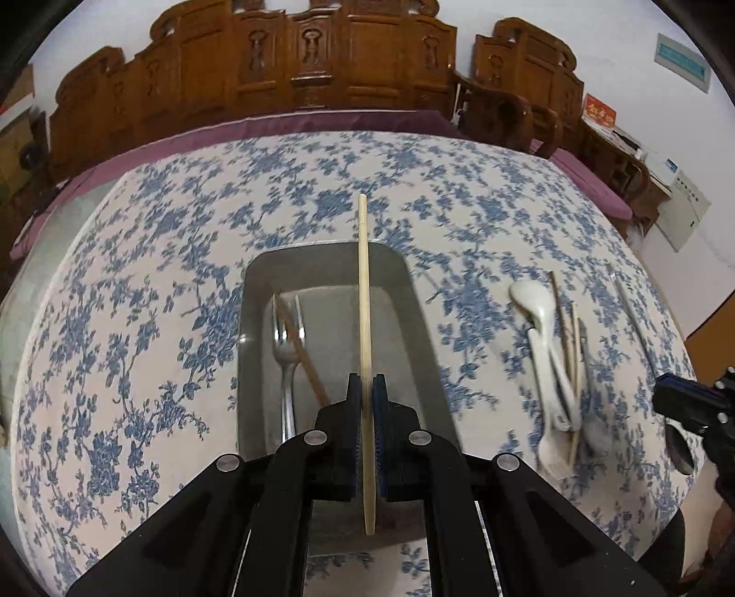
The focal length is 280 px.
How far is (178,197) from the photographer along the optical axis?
13.40 inches

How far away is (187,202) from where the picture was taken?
33.2 cm

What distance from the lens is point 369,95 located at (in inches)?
35.15

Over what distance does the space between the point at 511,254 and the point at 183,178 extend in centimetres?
52.7

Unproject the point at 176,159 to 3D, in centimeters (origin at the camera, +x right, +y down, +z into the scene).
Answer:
(-38.9, -31.2, 41.5)

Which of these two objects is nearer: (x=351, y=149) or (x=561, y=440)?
(x=561, y=440)

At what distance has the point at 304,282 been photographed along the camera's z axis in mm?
242

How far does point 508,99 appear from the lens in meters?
0.57

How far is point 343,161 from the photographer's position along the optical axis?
40.7 cm

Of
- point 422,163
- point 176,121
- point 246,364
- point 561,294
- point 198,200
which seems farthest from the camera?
point 176,121

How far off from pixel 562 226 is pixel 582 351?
247mm

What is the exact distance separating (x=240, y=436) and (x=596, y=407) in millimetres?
312

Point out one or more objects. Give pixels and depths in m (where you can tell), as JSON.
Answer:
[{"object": "metal tray", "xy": [415, 294]}, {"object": "fork", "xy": [285, 353], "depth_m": 0.216}]

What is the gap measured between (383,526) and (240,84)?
132.2 centimetres

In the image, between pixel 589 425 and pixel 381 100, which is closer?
pixel 589 425

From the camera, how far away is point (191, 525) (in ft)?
0.14

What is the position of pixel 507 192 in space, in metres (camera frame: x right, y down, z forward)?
(0.238, -0.204, 0.407)

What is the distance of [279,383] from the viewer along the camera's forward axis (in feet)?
0.67
